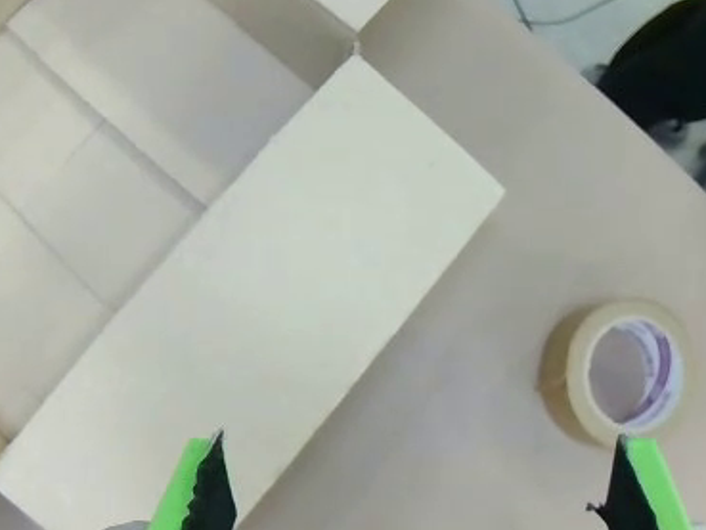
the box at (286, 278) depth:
39.2 cm.
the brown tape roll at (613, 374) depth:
50.7 cm.
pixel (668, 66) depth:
110.1 cm.
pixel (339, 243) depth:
40.0 cm.
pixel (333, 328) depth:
39.4 cm.
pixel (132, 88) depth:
49.2 cm.
